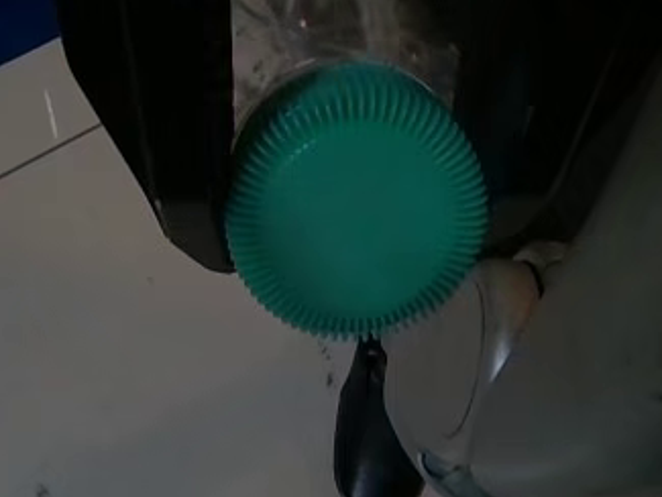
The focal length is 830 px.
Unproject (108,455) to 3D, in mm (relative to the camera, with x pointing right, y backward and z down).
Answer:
(-160, -575, 149)

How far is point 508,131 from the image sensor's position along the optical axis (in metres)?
0.091

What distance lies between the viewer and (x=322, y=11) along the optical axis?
4.61 inches

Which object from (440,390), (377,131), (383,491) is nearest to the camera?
(377,131)

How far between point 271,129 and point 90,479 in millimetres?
545

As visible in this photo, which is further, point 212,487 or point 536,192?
point 212,487

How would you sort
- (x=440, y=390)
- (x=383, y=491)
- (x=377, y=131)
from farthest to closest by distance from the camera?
(x=383, y=491)
(x=440, y=390)
(x=377, y=131)

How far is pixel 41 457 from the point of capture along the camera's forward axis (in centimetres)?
57.2

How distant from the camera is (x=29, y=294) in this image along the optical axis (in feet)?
2.005

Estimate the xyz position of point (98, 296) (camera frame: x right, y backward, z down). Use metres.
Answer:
(-0.176, -0.613, 0.036)

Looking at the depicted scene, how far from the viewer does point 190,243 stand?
8.9 cm

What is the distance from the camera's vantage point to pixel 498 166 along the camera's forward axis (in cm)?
9.4

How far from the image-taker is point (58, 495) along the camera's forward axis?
1.850 feet

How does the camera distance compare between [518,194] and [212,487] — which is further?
[212,487]

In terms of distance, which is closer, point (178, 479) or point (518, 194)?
point (518, 194)

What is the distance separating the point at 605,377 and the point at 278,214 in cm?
9.4

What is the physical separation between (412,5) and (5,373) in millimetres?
544

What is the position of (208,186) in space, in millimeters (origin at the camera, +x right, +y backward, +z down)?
(-12, -82, -6)

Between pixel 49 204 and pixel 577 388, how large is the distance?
543 mm

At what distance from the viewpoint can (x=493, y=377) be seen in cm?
23.7

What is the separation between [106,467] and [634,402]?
492 mm

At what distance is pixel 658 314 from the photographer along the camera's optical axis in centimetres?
13.3

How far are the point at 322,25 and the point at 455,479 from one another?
23.1 centimetres
